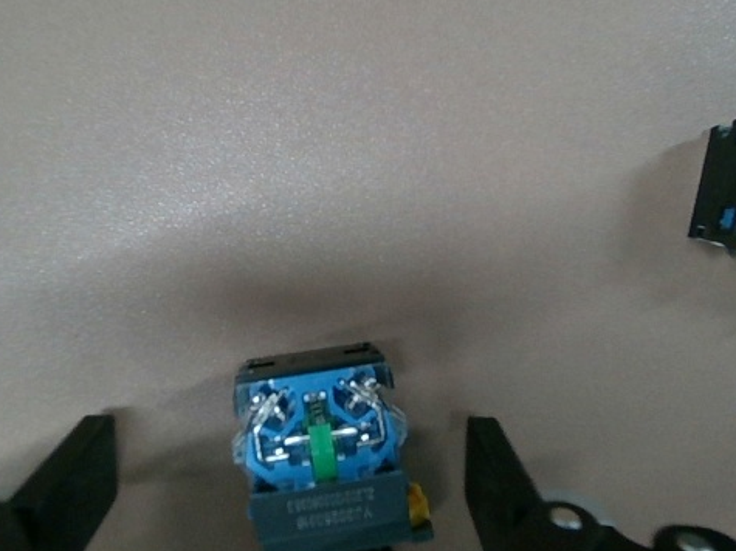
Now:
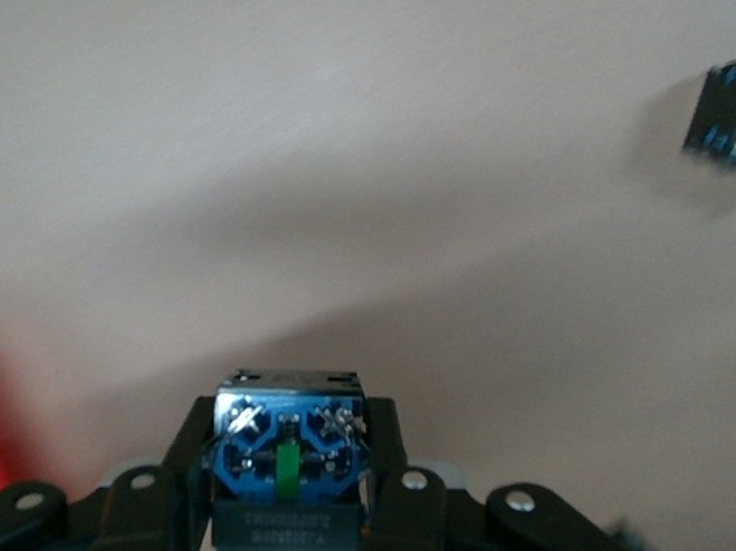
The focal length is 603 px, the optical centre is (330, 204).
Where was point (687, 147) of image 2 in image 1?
[693, 235]
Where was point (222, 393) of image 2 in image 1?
moved
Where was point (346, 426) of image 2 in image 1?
moved
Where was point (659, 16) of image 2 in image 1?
[639, 62]
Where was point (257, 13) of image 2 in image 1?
[97, 68]
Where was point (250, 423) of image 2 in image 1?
moved
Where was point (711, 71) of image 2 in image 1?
[716, 132]
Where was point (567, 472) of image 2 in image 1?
out of view
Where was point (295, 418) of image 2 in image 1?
moved
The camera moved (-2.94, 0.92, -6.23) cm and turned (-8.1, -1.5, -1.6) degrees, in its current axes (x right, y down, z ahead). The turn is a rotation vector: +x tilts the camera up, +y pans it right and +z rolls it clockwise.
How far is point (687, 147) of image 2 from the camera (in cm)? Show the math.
Match in image 1: (693, 235)
Lens distortion: small
Without the rotation = (693, 235) rotated by (8.1, 1.5, 1.6) degrees = (716, 160)
Disparity in x = 716 − 687 = 29 px
Pixels from centre = 716 − 330 = 386 px
Depth = (focal length × move right − pixels from centre × move ahead) ÷ disparity = (603 × (-2.94) − 386 × (-6.23)) ÷ 29 = (-1772.82 − (-2404.78)) ÷ 29 = 631.96 ÷ 29 = 21.8 cm
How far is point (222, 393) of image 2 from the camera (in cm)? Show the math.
Match in image 1: it moved, so can't triangulate
Estimated depth ≈ 13.7 cm
